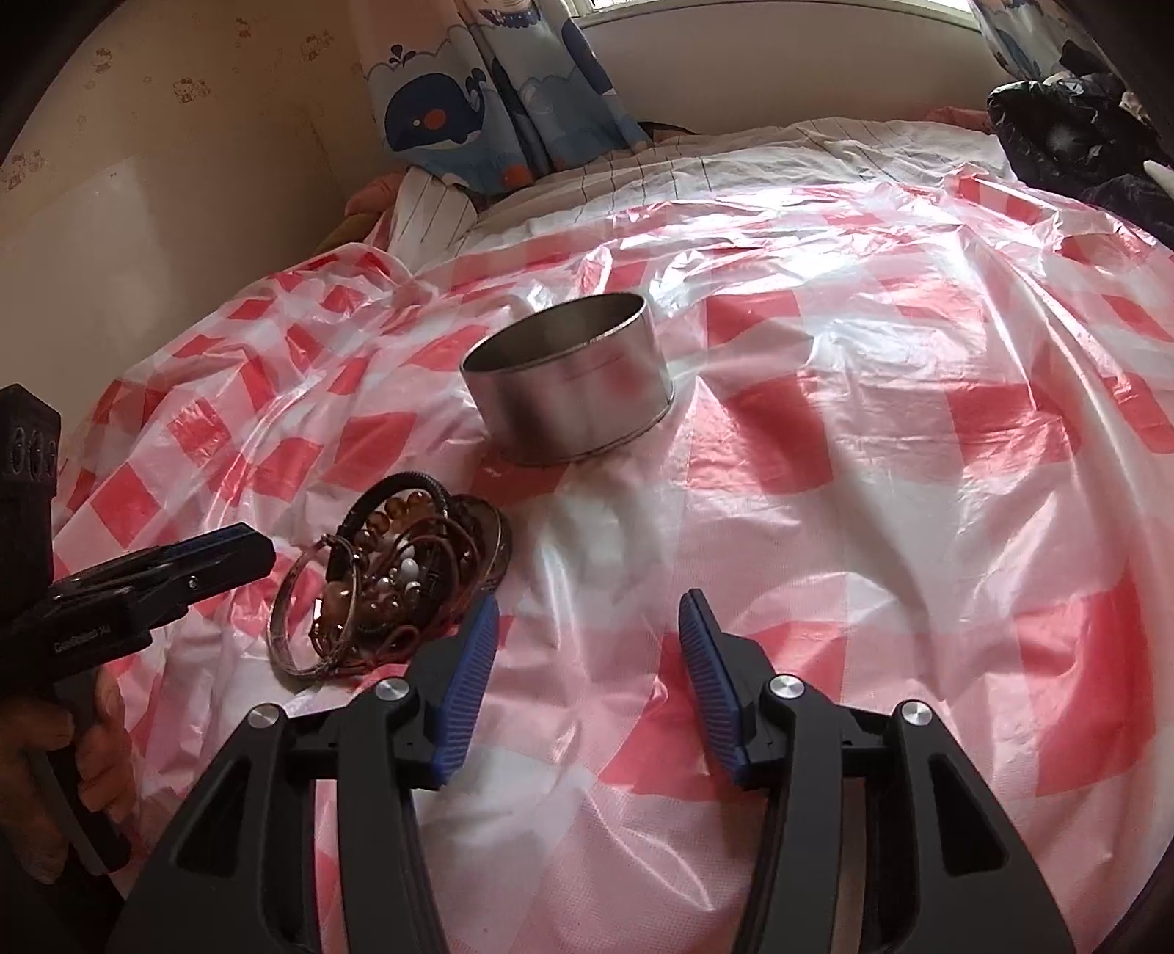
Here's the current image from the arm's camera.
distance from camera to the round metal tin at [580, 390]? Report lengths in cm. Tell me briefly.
18.2 cm, roughly.
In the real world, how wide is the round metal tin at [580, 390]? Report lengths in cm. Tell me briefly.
My estimate is 8.8 cm.
